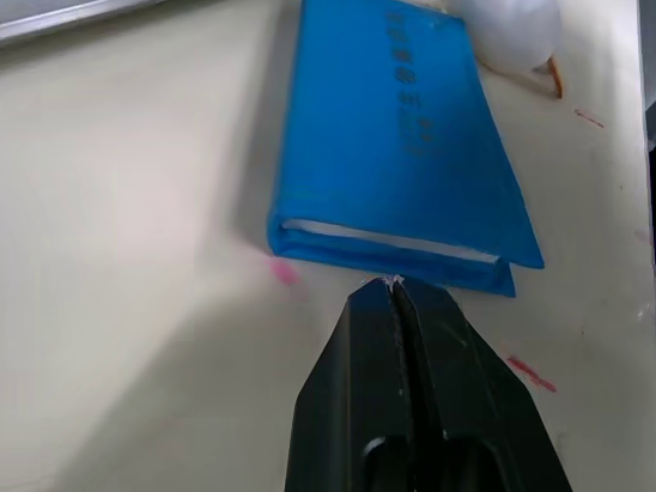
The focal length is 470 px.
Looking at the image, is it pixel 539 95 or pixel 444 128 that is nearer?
pixel 444 128

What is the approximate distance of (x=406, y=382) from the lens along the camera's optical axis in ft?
0.20

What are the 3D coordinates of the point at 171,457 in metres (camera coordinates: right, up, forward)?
(-0.032, -0.044, 0.098)

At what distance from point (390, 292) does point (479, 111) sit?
4.80 inches

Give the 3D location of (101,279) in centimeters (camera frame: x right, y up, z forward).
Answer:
(-5.5, -0.8, 11.6)

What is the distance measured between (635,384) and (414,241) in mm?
89

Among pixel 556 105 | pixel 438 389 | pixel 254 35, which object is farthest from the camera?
pixel 556 105

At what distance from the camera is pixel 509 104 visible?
0.795 feet

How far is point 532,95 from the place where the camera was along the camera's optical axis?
25.7cm

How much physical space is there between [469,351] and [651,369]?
125mm

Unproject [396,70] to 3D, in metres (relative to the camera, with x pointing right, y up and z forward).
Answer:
(0.027, 0.069, 0.184)

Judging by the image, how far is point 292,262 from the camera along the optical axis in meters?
0.14

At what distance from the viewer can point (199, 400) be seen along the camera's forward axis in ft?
0.35

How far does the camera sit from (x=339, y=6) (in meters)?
0.21

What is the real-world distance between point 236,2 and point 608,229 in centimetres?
19.5

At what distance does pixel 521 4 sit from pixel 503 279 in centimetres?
15.9

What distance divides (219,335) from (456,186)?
0.09 meters

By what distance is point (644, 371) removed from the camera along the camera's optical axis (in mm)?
151

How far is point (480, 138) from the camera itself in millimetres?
169

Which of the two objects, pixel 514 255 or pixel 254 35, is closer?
pixel 514 255

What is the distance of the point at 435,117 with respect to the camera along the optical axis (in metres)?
0.17

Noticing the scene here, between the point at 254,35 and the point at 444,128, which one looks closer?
the point at 444,128

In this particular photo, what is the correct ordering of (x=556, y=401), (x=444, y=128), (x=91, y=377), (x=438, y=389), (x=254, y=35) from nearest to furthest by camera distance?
(x=438, y=389) < (x=91, y=377) < (x=556, y=401) < (x=444, y=128) < (x=254, y=35)
